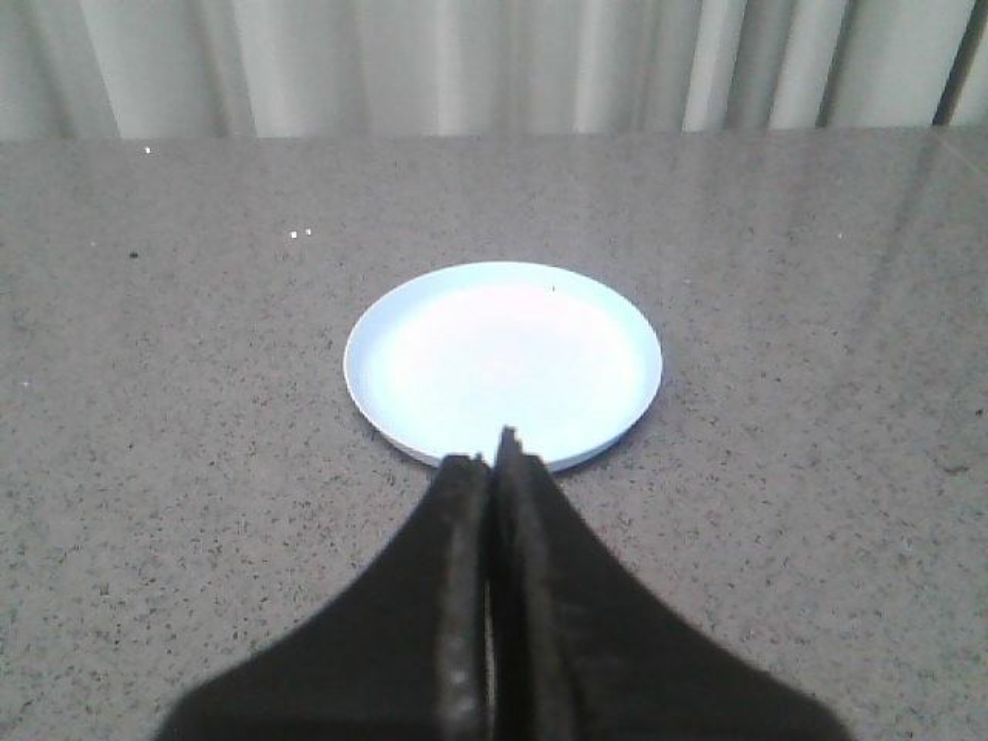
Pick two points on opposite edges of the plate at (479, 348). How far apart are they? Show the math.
Actual size ≈ 18.2 cm
Edge pixels: (344, 356), (660, 372)
Size in pixels = √((660 - 344)² + (372 - 356)²) = 316 px
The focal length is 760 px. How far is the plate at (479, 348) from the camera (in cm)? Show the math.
Depth = focal length × actual size / size in pixels = 760 × 18.2 / 316 = 43.8 cm
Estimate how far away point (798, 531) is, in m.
0.36
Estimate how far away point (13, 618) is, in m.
0.33
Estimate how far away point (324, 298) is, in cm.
51.8
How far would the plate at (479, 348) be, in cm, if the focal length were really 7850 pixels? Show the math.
Depth = focal length × actual size / size in pixels = 7850 × 18.2 / 316 = 452.1 cm
